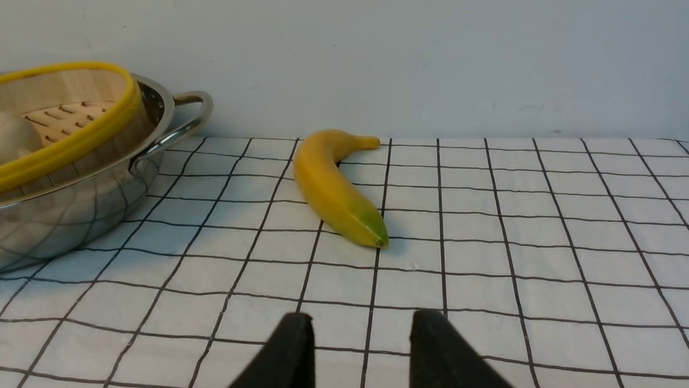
Depth estimate for the surface at (30,17), please.

21.4 inches

Quick sanity check: the surface at (440,366) more than 3 inches out from the camera? True or false?

true

please estimate depth for the surface at (491,131)

23.1 inches

The surface at (19,48) is how far from the camera?

22.1 inches

Which is closer to the camera if you compare the surface at (67,366) and the surface at (259,236)?

the surface at (67,366)

From this vantage point, how far off is the surface at (561,271)?

15.7 inches

Between the surface at (19,48) and the surface at (259,236), how far is it?

12.8 inches

how far away is the surface at (30,17) from the surface at (440,366)

23.0 inches

